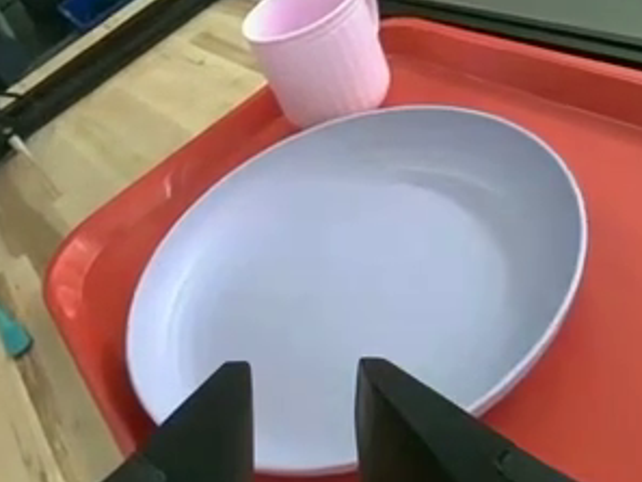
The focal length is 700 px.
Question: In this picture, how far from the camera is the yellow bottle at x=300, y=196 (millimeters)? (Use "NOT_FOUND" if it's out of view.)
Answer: NOT_FOUND

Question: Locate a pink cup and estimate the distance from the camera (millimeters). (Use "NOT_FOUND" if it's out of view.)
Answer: x=316, y=44, 460 millimetres

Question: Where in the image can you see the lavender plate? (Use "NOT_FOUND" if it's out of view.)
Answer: x=362, y=277

